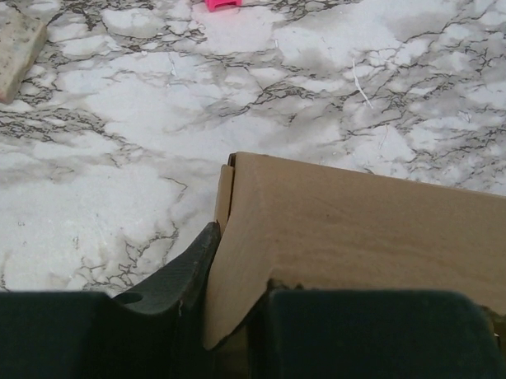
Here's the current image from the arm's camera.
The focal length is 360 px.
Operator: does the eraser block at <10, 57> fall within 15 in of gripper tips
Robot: Yes
